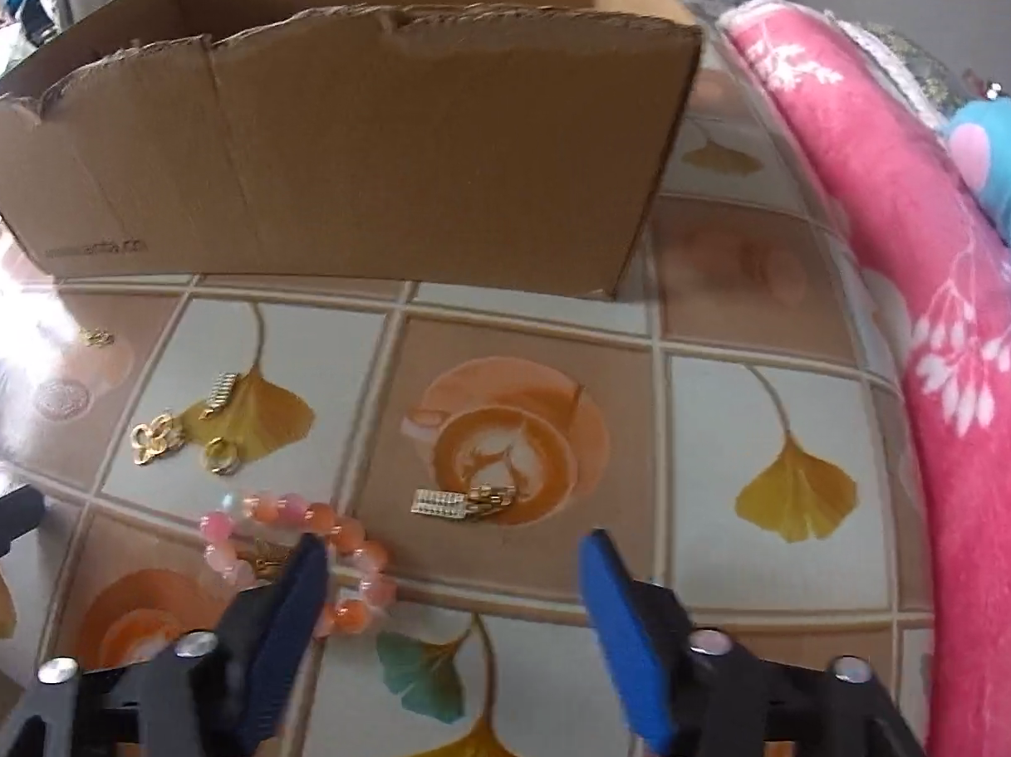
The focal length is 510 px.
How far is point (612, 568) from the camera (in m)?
0.097
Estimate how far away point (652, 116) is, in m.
0.115
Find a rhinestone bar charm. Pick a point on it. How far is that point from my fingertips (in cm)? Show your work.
Where the fingertips would meet: at (462, 558), depth ≈ 12.9 cm
Rhinestone bar charm: at (458, 504), depth ≈ 15.4 cm
Forward = object depth − fingertip depth = 15.4 − 12.9 = 2.5 cm
Right of the fingertips ≈ -0.1 cm
Down from the fingertips ≈ -1.0 cm
Distance = √(forward² + right² + down²) = √(2.5² + (-0.1)² + (-1.0)²) = 2.7 cm
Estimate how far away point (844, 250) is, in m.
0.213
